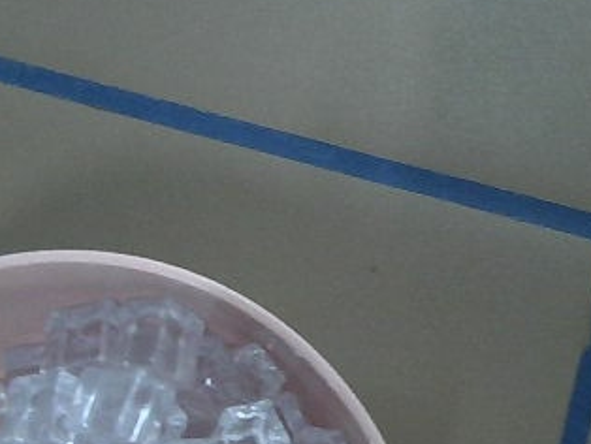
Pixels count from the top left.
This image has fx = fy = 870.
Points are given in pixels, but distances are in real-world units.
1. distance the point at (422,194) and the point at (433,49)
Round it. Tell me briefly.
Around 6 cm, point to point.
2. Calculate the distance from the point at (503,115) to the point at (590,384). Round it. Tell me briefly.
It comes to 11 cm.
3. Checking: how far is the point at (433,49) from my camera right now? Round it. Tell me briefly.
Around 34 cm.
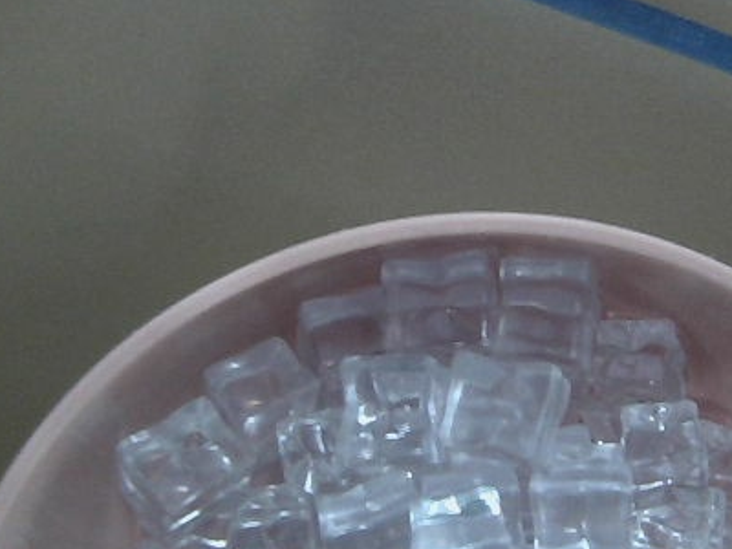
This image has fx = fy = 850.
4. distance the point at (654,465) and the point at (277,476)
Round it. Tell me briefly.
Around 9 cm, point to point.
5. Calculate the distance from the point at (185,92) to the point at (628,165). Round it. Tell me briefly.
It comes to 13 cm.
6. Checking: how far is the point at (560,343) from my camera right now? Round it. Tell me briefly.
Around 19 cm.
